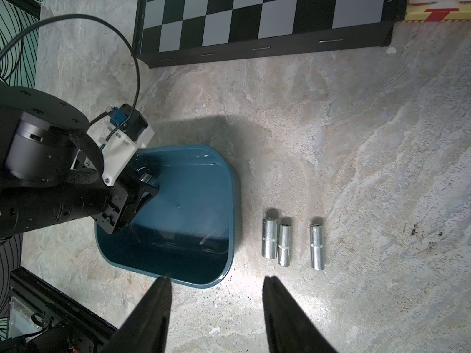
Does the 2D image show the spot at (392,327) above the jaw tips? No.
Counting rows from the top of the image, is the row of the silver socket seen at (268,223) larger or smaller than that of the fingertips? Smaller.
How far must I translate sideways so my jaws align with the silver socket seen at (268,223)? Right by 2.7 in.
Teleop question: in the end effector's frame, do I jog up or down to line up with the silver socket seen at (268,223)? Down.
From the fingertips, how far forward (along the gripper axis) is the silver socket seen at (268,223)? ~5.3 in.
